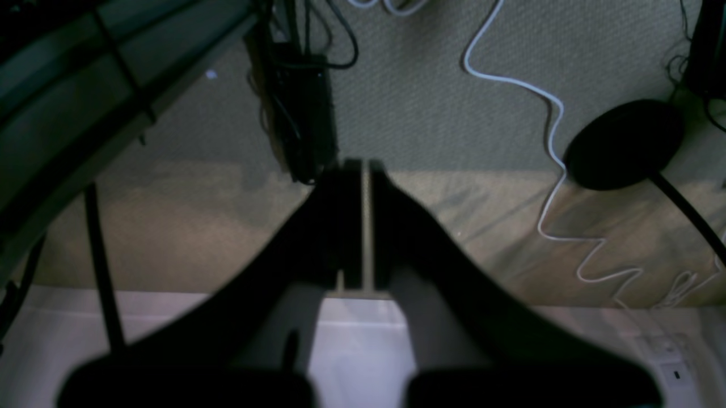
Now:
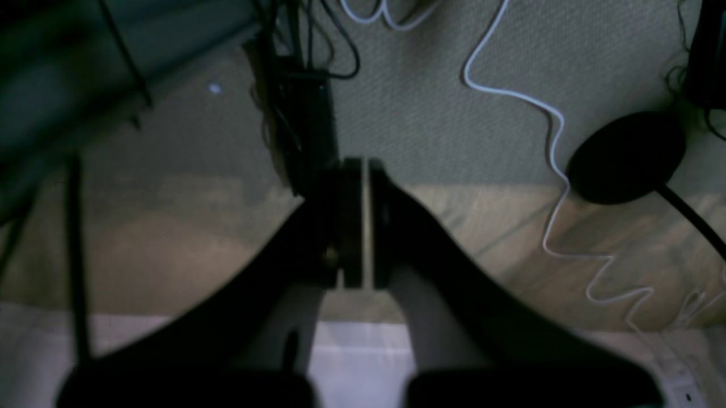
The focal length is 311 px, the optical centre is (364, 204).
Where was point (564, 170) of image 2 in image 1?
[561, 157]
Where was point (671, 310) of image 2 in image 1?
[658, 290]
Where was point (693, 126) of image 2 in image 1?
[693, 115]
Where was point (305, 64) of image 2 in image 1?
[302, 50]
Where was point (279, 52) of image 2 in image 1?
[276, 39]
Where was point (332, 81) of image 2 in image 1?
[330, 70]
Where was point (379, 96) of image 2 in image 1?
[377, 82]
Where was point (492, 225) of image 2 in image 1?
[488, 210]
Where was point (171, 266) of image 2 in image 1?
[174, 247]
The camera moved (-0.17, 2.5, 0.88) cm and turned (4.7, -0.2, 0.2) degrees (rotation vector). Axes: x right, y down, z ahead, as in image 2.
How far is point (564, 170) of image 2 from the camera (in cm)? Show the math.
Same point in image 1: (561, 157)
Lens distortion: small
With the camera's turn undone = (561, 157) rotated by (-4.7, 0.2, -0.2) degrees = (561, 182)
Parallax in y = 182 - 170 = 12 px
Pixels from centre = 182 - 204 = -22 px
Depth = (focal length × move down - pixels from centre × move ahead) / parallax = (311 × 2.5 - (-22) × 0.88) / 12 = (777.5 - (-19.36)) / 12 = 796.86 / 12 = 66.4 cm
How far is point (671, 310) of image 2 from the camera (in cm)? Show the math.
Same point in image 1: (658, 290)
Lens distortion: small
With the camera's turn undone = (658, 290) rotated by (-4.7, 0.2, -0.2) degrees = (668, 317)
Parallax in y = 317 - 310 = 7 px, too small to triangulate
Depth ≈ 100.5 cm
